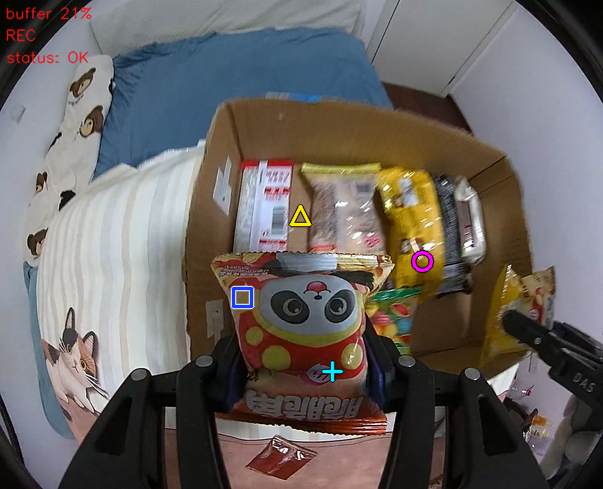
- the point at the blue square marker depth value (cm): 8.3
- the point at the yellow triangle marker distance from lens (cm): 23.9
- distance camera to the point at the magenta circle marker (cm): 22.0
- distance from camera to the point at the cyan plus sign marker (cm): 7.4
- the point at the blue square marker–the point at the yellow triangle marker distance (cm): 16.7
